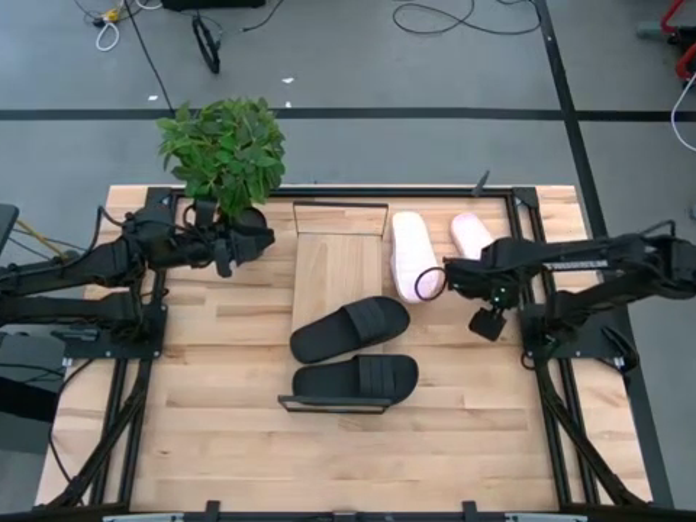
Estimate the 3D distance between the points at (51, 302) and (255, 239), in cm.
39.1
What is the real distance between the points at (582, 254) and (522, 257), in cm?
8.8
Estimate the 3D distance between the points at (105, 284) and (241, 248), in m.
0.229
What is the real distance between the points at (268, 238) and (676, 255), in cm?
63.0
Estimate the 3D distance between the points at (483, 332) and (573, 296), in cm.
18.2
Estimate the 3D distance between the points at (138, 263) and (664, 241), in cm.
81.6
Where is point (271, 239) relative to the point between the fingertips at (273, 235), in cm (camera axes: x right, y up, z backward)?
0.1, -0.9, 2.2
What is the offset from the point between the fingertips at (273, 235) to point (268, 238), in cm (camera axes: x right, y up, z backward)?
-0.4, -0.6, 2.5
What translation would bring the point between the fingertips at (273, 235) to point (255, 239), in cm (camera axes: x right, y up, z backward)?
-2.4, -0.9, 3.5
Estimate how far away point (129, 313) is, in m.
0.906
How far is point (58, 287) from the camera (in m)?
0.735
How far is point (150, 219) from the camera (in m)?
0.696
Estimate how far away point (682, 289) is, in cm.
67.0
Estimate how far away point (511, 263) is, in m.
0.770
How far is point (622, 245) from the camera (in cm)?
68.7
